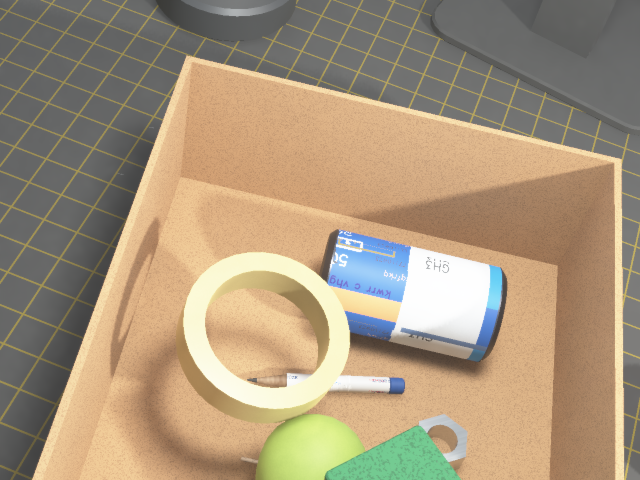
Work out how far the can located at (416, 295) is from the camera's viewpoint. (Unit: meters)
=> 0.727
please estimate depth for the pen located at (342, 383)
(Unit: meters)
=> 0.736
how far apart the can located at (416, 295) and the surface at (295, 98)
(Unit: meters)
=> 0.156
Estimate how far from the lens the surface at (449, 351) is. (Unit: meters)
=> 0.746
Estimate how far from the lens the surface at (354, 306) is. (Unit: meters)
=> 0.730
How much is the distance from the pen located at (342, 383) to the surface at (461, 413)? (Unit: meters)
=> 0.084
